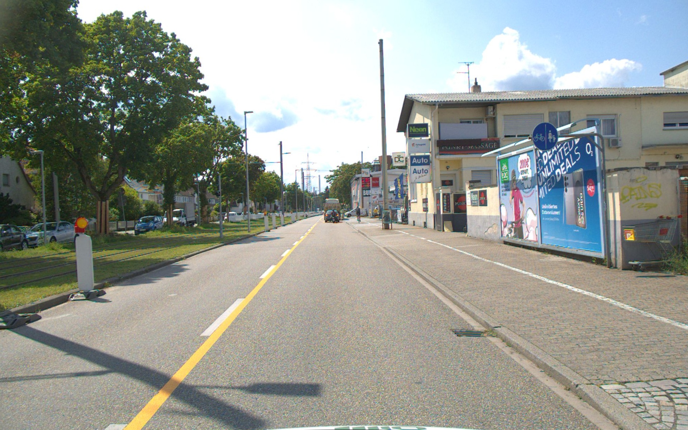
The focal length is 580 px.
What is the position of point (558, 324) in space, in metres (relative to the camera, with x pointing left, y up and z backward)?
(-2.64, -1.36, -7.32)

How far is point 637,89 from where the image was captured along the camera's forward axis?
3886cm

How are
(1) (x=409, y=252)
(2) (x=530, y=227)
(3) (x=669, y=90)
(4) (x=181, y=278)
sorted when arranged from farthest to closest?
(3) (x=669, y=90) > (1) (x=409, y=252) > (2) (x=530, y=227) > (4) (x=181, y=278)

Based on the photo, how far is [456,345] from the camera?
6644mm

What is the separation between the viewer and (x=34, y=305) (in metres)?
10.0

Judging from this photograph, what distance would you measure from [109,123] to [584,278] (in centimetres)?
3677

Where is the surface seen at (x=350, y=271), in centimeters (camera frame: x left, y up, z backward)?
(-3, -143, -1440)

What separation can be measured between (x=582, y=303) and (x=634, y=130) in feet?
102

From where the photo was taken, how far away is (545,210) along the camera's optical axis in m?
16.4

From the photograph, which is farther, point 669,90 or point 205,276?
point 669,90

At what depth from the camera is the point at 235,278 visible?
43.1 feet

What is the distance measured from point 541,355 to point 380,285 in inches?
242

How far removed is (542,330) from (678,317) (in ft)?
6.10

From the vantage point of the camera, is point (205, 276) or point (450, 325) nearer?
point (450, 325)

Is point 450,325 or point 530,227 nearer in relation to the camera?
point 450,325

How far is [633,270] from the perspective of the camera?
11.9m

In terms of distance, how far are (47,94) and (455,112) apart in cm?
2343

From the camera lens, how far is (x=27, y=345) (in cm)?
717

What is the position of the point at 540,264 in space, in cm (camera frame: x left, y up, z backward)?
(-451, -120, -1369)

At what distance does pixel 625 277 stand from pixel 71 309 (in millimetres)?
10024

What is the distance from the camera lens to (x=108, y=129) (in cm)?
4073

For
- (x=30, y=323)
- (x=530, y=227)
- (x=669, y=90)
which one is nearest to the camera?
(x=30, y=323)

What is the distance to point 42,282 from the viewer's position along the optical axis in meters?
14.1
